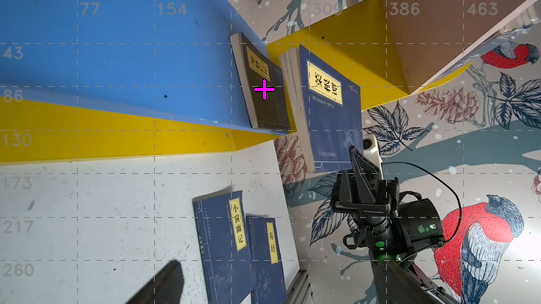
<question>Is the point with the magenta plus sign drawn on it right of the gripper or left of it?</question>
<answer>I'm going with left.</answer>
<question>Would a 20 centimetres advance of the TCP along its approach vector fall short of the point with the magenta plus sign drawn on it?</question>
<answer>yes</answer>
